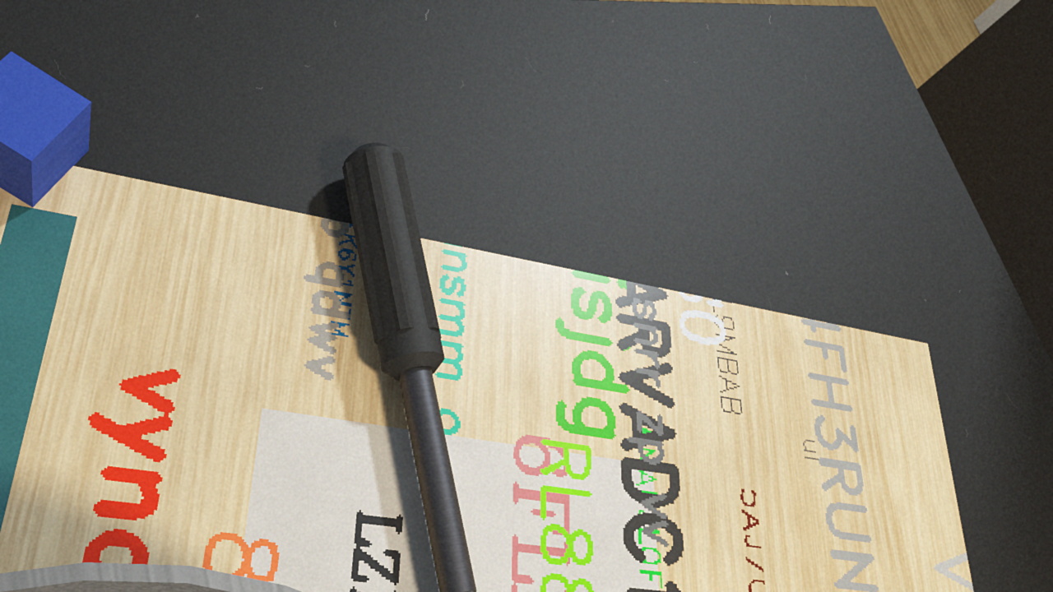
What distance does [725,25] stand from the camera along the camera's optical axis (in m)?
0.415

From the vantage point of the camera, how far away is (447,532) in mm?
265

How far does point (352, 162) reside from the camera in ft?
0.994

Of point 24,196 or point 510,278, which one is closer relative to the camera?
point 24,196

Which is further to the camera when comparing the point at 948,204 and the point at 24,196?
the point at 948,204

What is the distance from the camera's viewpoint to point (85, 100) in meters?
0.268

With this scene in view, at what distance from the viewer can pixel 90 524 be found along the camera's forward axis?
24.7cm

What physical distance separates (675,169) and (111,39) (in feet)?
0.620

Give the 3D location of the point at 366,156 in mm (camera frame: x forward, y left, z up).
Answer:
(300, 46, 40)

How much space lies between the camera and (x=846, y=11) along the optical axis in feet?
1.474

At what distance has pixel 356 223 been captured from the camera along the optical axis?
0.973ft

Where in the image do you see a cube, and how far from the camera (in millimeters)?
(38, 129), 260 millimeters

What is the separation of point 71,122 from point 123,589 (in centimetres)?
13.6

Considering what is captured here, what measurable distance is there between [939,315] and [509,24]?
0.631ft

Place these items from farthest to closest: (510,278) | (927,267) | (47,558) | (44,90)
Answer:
(927,267)
(510,278)
(44,90)
(47,558)

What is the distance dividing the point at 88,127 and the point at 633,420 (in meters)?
0.175

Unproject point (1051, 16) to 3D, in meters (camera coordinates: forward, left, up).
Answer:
(0.506, -0.255, 0.136)

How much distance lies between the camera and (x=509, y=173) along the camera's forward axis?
1.119 ft
